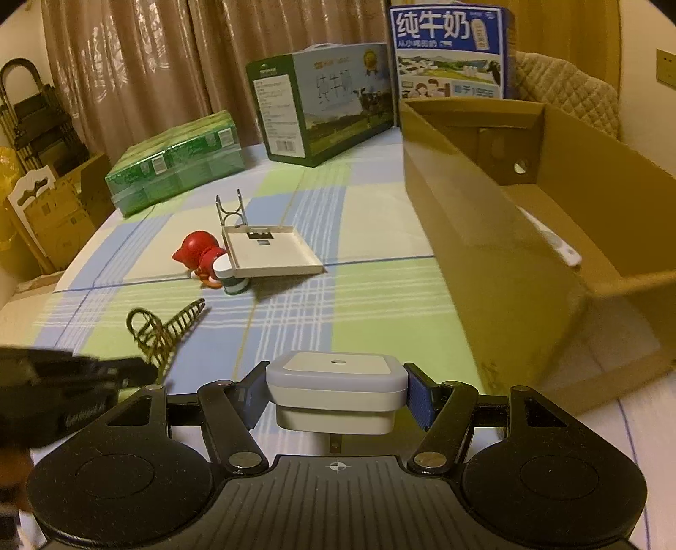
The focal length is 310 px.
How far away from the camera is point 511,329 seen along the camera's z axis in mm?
143

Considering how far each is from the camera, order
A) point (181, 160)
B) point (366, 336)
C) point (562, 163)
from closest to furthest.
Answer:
point (366, 336) < point (562, 163) < point (181, 160)

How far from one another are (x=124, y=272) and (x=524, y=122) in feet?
1.891

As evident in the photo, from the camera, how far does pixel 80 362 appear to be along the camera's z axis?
0.177 meters

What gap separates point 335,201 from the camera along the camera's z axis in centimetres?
41.0

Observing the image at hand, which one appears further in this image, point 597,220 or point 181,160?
point 181,160

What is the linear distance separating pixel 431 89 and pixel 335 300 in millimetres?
472

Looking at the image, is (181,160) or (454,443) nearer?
(454,443)

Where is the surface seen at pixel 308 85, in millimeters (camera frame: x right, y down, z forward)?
(-44, -323, 416)

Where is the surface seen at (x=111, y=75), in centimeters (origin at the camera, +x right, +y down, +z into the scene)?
(-117.6, -113.8, 103.0)

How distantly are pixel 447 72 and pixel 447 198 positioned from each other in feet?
1.344

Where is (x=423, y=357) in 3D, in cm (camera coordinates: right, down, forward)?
(6.4, 4.7, 22.5)

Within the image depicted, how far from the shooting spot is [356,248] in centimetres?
33.0

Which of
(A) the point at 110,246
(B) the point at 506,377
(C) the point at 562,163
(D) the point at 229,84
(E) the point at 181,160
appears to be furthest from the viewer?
(D) the point at 229,84

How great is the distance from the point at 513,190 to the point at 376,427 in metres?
0.397

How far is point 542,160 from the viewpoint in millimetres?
348

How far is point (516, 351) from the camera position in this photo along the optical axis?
0.460 ft

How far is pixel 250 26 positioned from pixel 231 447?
159.4 cm

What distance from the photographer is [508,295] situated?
0.142 m

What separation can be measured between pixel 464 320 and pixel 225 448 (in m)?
0.208

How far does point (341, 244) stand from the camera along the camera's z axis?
33.8 centimetres

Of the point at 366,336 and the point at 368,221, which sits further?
the point at 368,221

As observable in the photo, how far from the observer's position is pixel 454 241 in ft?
0.731
